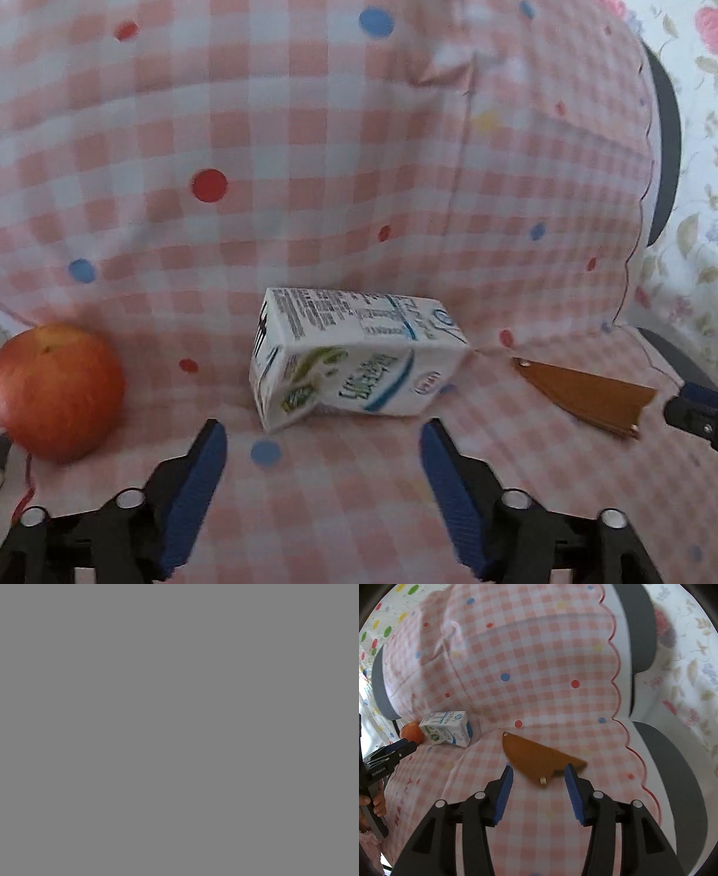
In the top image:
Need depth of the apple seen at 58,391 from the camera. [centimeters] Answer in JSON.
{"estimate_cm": 12.1}

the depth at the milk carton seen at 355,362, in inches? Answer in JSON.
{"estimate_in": 6.7}

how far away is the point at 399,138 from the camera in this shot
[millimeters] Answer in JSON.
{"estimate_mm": 163}

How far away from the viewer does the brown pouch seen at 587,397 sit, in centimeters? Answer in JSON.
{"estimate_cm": 22.9}

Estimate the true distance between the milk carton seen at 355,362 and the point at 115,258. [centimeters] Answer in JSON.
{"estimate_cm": 12.6}

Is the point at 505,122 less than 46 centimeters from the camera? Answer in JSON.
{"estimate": true}

